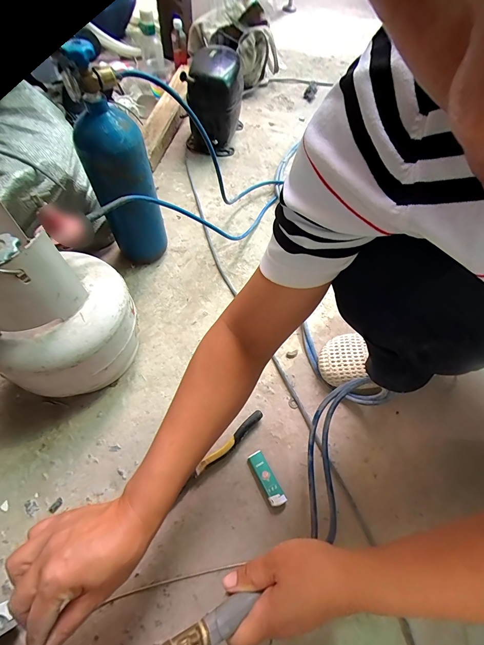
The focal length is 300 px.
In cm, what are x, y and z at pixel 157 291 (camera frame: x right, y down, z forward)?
(-17.8, -6.6, 63.5)

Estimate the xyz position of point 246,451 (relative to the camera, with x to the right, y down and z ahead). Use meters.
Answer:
(0.008, 0.209, 0.485)

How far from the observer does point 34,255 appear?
314mm

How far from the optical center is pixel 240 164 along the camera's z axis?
88.7cm

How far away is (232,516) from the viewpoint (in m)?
0.443

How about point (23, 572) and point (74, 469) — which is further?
point (74, 469)

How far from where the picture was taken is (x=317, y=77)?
117.3 centimetres

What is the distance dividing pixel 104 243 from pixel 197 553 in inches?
24.10

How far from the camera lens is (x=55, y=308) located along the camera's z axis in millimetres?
367

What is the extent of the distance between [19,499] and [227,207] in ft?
2.341

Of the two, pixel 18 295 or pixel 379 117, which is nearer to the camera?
pixel 379 117

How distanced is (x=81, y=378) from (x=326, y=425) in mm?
357

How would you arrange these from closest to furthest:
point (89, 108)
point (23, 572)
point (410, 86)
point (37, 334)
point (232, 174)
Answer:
1. point (410, 86)
2. point (23, 572)
3. point (37, 334)
4. point (89, 108)
5. point (232, 174)

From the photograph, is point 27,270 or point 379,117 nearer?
point 379,117

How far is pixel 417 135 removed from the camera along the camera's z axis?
0.521 ft

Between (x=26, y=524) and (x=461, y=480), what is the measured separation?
26.22 inches

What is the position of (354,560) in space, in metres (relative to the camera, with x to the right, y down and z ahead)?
(0.096, 0.203, 0.255)

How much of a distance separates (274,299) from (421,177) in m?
0.144

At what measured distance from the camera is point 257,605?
0.269m

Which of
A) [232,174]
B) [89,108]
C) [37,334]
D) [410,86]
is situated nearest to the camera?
[410,86]

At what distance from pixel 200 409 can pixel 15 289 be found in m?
0.231

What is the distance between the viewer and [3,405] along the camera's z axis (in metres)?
0.496

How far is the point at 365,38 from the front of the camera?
5.869ft
